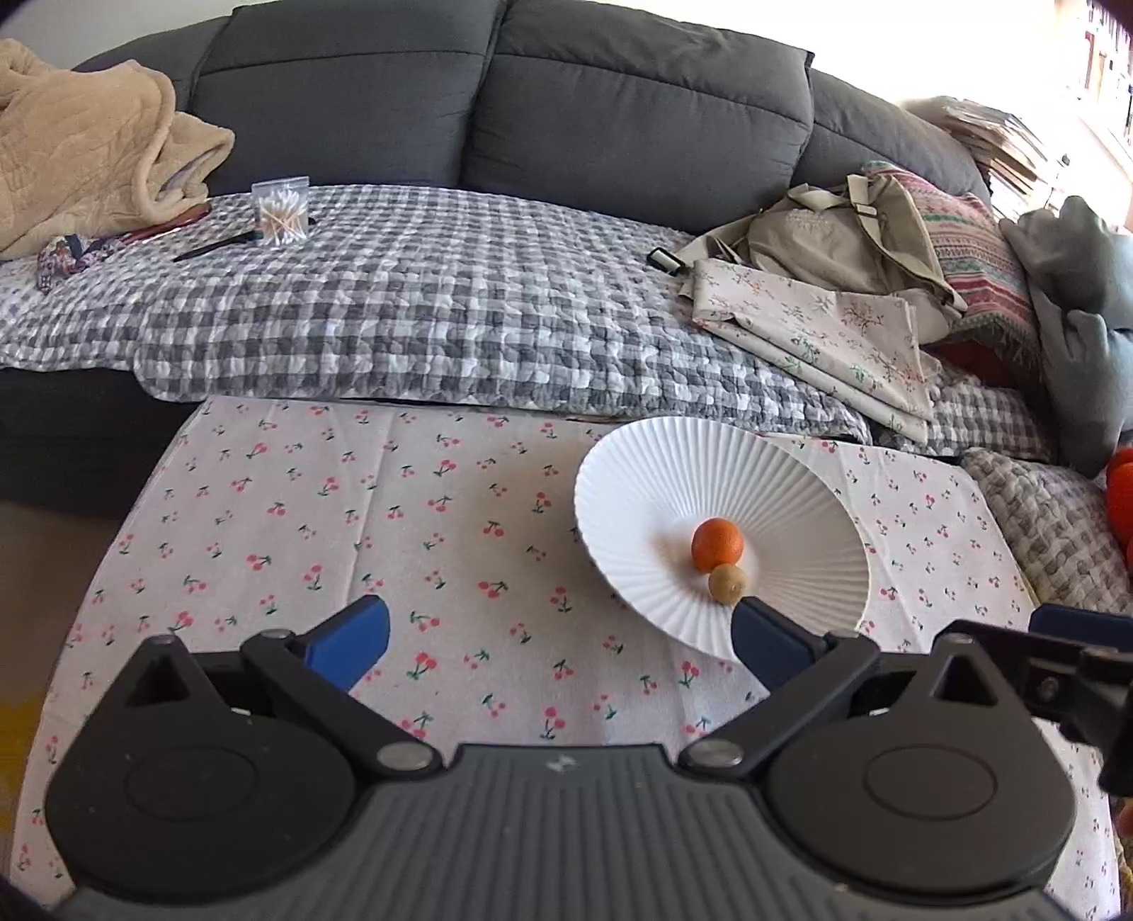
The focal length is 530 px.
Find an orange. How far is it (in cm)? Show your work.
Location: (717, 542)
Endpoints: (691, 551), (742, 534)
Span in the image = sqrt((742 - 691)**2 + (551 - 534)**2) = 54 px
Real span ~ 3.5 cm
Distance from the camera = focal length * real span / span in the image = 530 * 3.5 / 54 = 34.4 cm
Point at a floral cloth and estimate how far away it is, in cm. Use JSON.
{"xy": [847, 343], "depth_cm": 55.7}
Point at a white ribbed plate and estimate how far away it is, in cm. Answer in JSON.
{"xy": [655, 477], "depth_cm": 37.9}
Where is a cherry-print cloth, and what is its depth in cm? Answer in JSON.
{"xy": [273, 513], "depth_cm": 32.7}
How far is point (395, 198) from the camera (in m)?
0.70
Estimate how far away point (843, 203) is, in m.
0.68
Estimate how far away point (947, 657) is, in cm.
7.2
